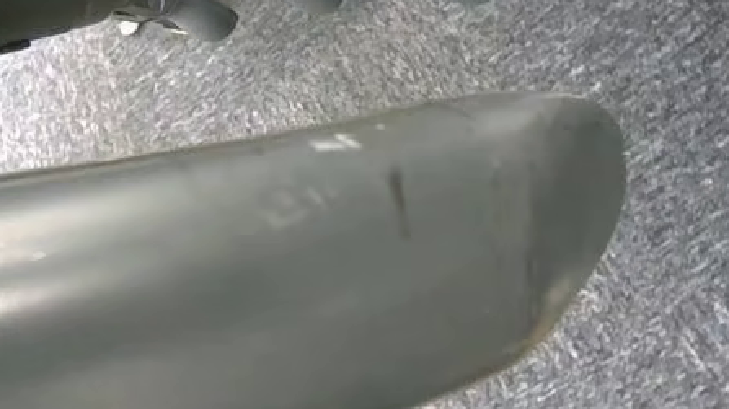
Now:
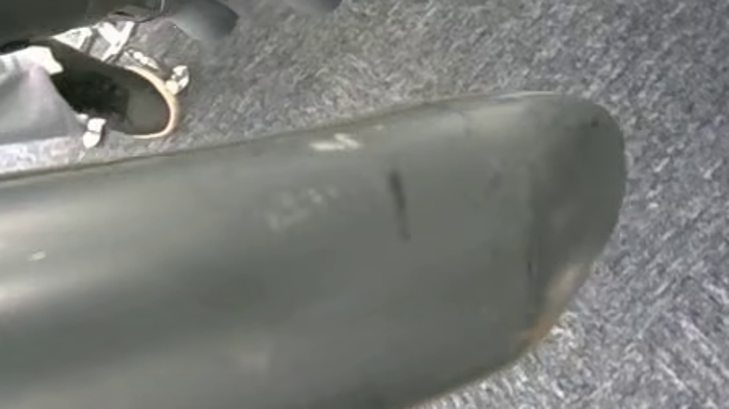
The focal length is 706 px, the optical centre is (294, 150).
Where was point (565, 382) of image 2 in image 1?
[581, 343]
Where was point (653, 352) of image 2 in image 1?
[678, 329]
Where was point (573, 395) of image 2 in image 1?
[587, 357]
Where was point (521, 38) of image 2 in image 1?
out of view
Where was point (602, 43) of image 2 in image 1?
[685, 2]
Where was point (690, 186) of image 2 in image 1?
out of view
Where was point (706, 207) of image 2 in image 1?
out of view
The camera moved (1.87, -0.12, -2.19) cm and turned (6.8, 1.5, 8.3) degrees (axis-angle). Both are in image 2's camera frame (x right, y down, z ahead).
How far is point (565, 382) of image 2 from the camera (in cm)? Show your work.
Match in image 1: (581, 343)
Lens distortion: small
Corrected for the turn = (581, 343) rotated by (-6.8, -1.5, -8.3) degrees = (601, 389)
Disparity in x = 601 - 565 = 36 px
Pixels from centre = 601 - 294 = 307 px
Depth = (focal length * move right - pixels from centre * move ahead) / disparity = (706 * 1.87 - 307 * (-2.19)) / 36 = (1320.22 - (-672.33)) / 36 = 1992.55 / 36 = 55.3 cm
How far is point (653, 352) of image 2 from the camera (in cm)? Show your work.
Match in image 1: (678, 329)
Lens distortion: small
Corrected for the turn = (678, 329) rotated by (-6.8, -1.5, -8.3) degrees = (695, 360)
Disparity in x = 695 - 653 = 42 px
Pixels from centre = 695 - 294 = 401 px
Depth = (focal length * move right - pixels from centre * move ahead) / disparity = (706 * 1.87 - 401 * (-2.19)) / 42 = (1320.22 - (-878.19)) / 42 = 2198.41 / 42 = 52.3 cm
